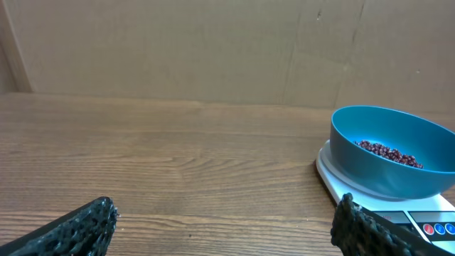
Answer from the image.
For the tool to point directly at the scale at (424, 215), does it move up or down in the camera picture?
A: up
B: down
Answer:
B: down
To get my fingers lined up with the blue bowl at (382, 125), which way and how far do I move sideways?
A: right 26 centimetres
B: left 26 centimetres
Answer:
A: right 26 centimetres
From the wrist camera view, is the scale on the gripper's left side?
A: No
B: Yes
Answer:
A: No
